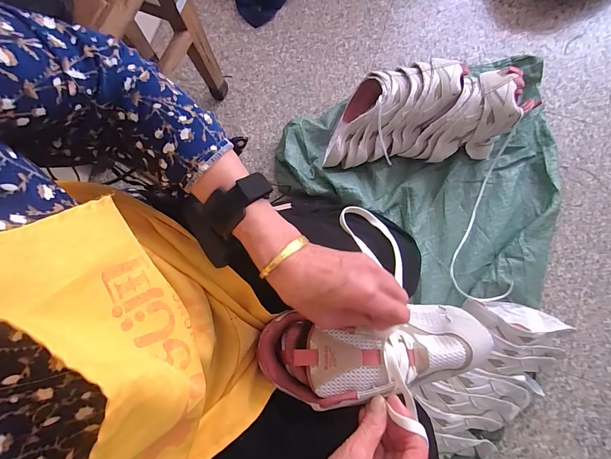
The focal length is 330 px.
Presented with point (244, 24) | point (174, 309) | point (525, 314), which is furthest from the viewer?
point (244, 24)

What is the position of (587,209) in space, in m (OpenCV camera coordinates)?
(0.705, -0.051, 0.833)

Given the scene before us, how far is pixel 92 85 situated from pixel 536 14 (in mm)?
1227

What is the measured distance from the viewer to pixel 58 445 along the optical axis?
202mm

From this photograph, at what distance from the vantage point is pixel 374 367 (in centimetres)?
33.1

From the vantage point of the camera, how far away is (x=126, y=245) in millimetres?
262

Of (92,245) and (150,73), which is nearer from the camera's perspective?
(92,245)

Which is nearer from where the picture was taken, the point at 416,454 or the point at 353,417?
the point at 416,454

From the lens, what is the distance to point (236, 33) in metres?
0.964

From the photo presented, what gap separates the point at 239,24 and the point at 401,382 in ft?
3.373

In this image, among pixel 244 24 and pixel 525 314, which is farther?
pixel 244 24

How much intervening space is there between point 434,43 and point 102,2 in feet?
2.755

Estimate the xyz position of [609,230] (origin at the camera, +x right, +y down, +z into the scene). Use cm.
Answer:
(75.1, 0.2, 82.1)

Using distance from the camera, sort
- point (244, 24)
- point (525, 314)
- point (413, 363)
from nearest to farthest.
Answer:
point (413, 363), point (525, 314), point (244, 24)

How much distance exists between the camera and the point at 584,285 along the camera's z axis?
795 mm

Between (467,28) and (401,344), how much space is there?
98.9cm

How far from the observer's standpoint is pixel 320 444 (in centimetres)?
33.5

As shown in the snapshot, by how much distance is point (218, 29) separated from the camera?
96.8 cm

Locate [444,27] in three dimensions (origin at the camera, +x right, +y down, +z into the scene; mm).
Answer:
(400, -582, 957)

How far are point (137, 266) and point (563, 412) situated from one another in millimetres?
925

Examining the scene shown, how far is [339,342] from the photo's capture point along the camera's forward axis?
0.336m

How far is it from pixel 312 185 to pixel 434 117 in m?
0.321

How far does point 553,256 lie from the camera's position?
0.807 meters
